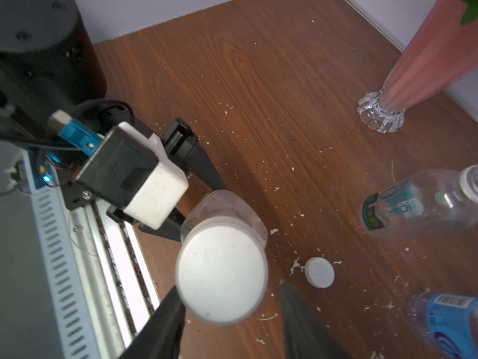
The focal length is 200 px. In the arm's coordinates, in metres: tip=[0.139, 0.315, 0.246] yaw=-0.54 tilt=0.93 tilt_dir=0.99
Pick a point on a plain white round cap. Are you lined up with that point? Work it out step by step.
Plain white round cap: at (221, 274)
Spot straight below the gripper: (225, 295)
Offset right in the picture ≈ -0.002 m
Offset up in the picture ≈ 0.008 m
Picture right, in the arm's axes = (cos(yaw), sin(yaw)) = (cos(-0.54), sin(-0.54)) = (0.858, -0.514)
Picture up, in the arm's axes = (-sin(yaw), cos(yaw)) = (0.514, 0.858)
Move = offset right × picture right + offset up × picture up = -0.002 × (0.858, -0.514) + 0.008 × (0.514, 0.858) = (0.002, 0.008) m
Target = tip + move = (0.139, 0.315) + (0.002, 0.008) = (0.141, 0.323) m
Distance to move = √(0.002² + 0.008²) = 0.008 m
Lined up (within 0.02 m)? 0.008 < 0.02, so yes
